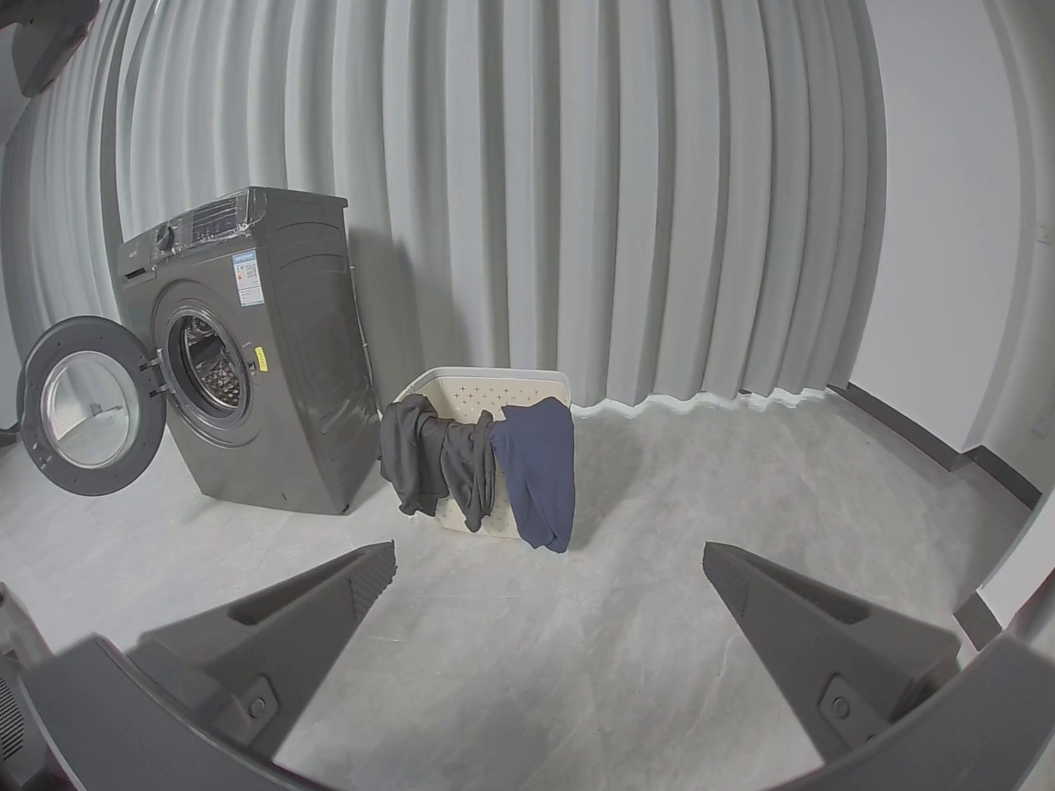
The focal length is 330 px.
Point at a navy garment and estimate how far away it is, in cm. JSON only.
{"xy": [535, 440], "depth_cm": 58.0}
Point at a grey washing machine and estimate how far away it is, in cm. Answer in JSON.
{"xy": [241, 351], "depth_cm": 58.7}
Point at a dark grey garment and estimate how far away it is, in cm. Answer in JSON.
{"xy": [433, 457], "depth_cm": 62.7}
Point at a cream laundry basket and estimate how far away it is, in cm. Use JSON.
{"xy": [462, 392], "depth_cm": 87.9}
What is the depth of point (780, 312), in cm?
120.3
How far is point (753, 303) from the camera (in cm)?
116.7
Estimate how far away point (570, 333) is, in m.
1.23
